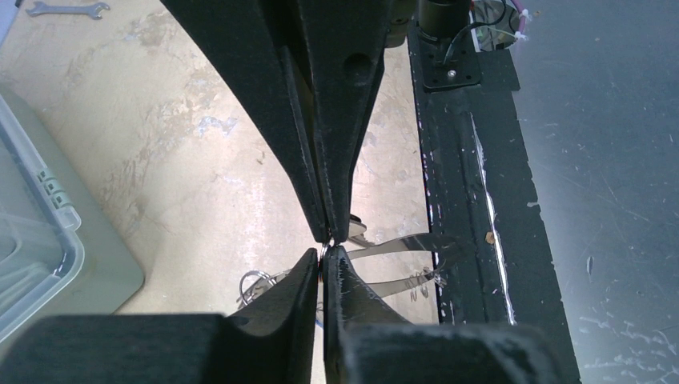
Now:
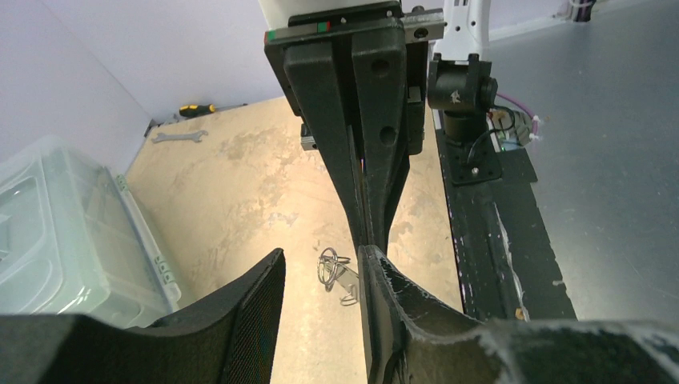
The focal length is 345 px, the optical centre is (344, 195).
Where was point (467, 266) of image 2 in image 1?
[436, 185]
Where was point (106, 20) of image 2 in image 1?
out of view
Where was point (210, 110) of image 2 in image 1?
out of view
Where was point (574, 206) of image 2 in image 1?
[556, 119]
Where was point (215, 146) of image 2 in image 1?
[122, 27]
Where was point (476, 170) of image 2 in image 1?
[452, 72]
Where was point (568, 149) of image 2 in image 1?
[556, 53]
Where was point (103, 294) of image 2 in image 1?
out of view
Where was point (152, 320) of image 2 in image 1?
[39, 257]
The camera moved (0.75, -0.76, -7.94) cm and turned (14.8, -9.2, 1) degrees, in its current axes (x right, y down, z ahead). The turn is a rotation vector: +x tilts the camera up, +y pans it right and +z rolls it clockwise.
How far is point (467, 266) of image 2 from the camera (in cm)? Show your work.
Match in image 1: (436, 185)
Lens distortion: small
With the camera's turn undone = (436, 185) rotated by (-14.8, 9.2, -1) degrees = (503, 276)
Disparity in x = 503 − 467 = 36 px
Pixels from centre = 503 − 344 = 159 px
Depth = (focal length × move right − pixels from centre × move ahead) / disparity = (345 × 0.75 − 159 × (-7.94)) / 36 = (258.75 − (-1262.46)) / 36 = 1521.21 / 36 = 42.3 cm
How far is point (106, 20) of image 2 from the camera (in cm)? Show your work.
Match in image 1: out of view, so can't triangulate
Depth ≈ 73.3 cm
